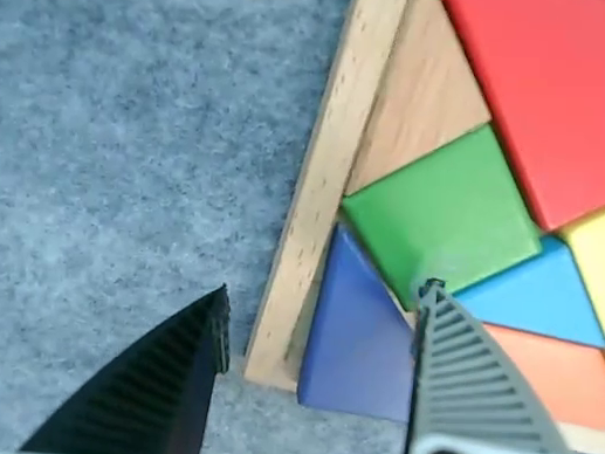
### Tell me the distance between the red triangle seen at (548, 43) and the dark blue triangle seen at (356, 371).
8.7 cm

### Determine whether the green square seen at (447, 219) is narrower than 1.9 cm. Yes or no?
no

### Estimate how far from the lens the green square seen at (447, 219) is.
11.9 cm

